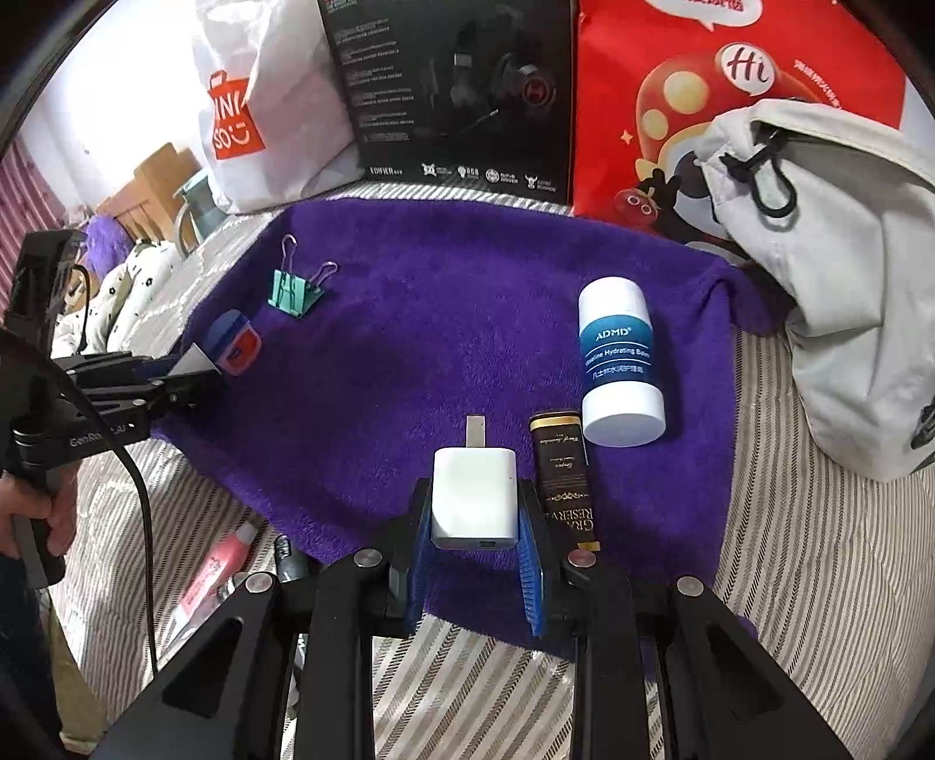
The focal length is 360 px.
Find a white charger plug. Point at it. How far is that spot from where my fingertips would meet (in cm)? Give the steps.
Where the fingertips would meet: pixel (478, 495), depth ≈ 12.9 cm
White charger plug: pixel (475, 513), depth ≈ 10.3 cm
Ahead = object depth - fingertip depth = 10.3 - 12.9 = -2.6 cm
Right of the fingertips ≈ -0.1 cm
Down from the fingertips ≈ -0.2 cm
Straight-line distance = √(ahead² + right² + down²) = √((-2.6)² + (-0.1)² + (-0.2)²) = 2.6 cm
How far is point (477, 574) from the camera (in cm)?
13.1
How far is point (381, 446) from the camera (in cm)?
16.8
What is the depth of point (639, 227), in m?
0.22
